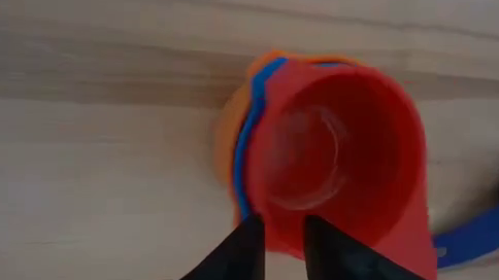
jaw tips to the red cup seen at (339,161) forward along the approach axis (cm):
7.6
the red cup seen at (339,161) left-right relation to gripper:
right
